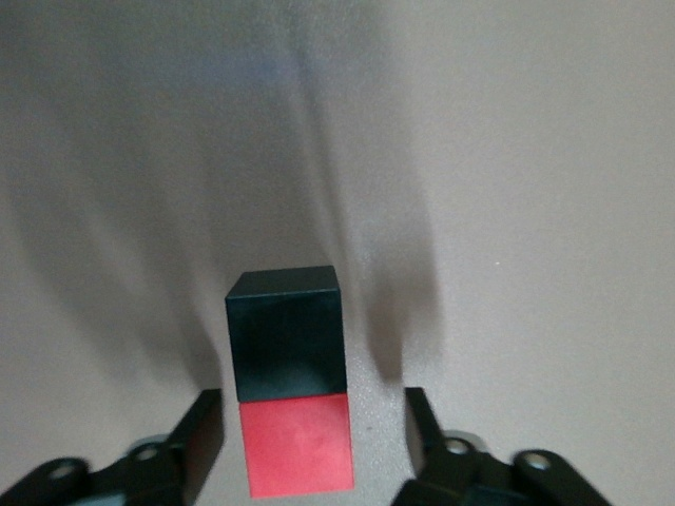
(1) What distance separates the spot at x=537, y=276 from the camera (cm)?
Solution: The camera is 15.9 cm from the spot at x=537, y=276.
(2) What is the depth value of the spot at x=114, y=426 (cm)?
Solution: It's about 15.8 cm away.
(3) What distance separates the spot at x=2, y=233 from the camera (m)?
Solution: Roughly 0.143 m from the viewpoint.
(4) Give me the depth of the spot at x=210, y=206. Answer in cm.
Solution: It's about 14.6 cm away.
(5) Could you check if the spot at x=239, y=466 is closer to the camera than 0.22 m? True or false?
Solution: true
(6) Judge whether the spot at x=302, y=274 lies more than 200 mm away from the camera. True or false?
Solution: false
